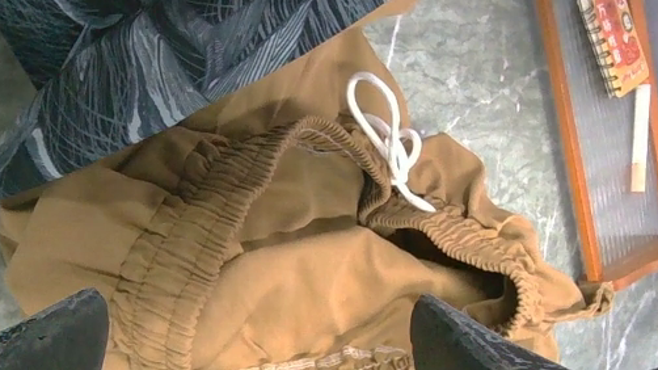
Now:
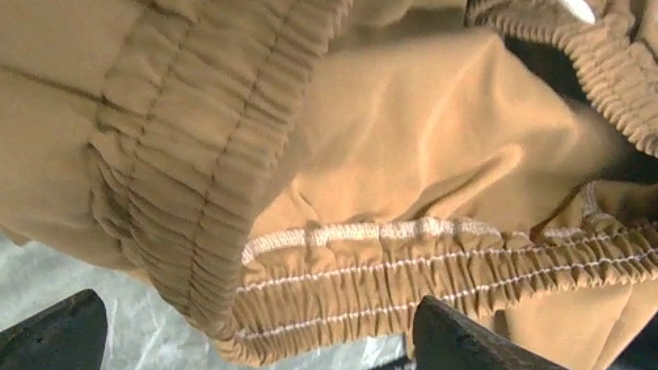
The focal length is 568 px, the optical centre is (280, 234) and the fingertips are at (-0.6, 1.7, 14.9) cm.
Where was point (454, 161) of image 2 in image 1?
[362, 312]
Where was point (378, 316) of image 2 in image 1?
out of view
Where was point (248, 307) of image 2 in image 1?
out of view
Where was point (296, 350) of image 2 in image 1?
out of view
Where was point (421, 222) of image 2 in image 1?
[343, 350]
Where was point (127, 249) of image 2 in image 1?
[133, 362]
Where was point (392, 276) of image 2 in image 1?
out of view
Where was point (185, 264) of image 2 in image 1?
[162, 362]
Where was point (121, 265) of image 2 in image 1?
out of view
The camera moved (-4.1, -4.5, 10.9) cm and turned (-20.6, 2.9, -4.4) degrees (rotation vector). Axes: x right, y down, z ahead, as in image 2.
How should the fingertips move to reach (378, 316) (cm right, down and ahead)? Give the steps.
Match in image 1: out of view, so can't triangulate
Depth by eye: about 22.8 cm
Right of the camera = (x - centre x) * depth / focal length = (378 - 280) * 22.8 / 568 = 3.9 cm
Down from the camera = (y - centre y) * depth / focal length = (316 - 234) * 22.8 / 568 = 3.3 cm
From the fingertips = (right, down, depth) - fingertips = (3.9, 3.3, 22.8) - (-0.6, 1.7, 14.9) = (4.5, 1.6, 7.9) cm
Between the fingers? no
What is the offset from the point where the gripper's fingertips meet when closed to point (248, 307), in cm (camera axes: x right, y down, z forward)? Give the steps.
Match in image 1: out of view, so can't triangulate
Depth by eye: about 20.6 cm
Right of the camera = (x - centre x) * depth / focal length = (248 - 280) * 20.6 / 568 = -1.2 cm
Down from the camera = (y - centre y) * depth / focal length = (307 - 234) * 20.6 / 568 = 2.6 cm
From the fingertips = (right, down, depth) - fingertips = (-1.2, 2.6, 20.6) - (-0.6, 1.7, 14.9) = (-0.6, 0.9, 5.7) cm
Between the fingers? no
